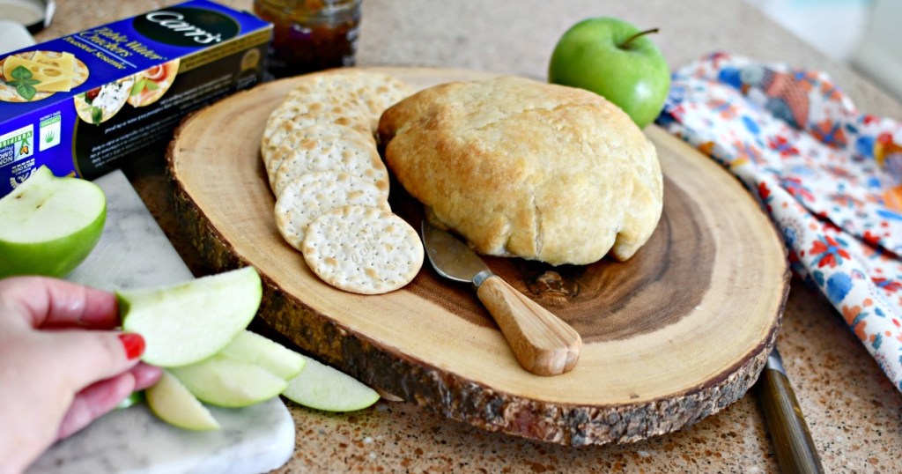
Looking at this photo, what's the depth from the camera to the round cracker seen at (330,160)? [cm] 66.3
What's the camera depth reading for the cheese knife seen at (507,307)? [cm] 60.4
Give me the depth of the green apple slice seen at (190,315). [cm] 55.0
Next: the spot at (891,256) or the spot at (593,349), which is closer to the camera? spot at (593,349)
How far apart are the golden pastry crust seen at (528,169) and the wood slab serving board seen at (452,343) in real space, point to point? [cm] 11.4
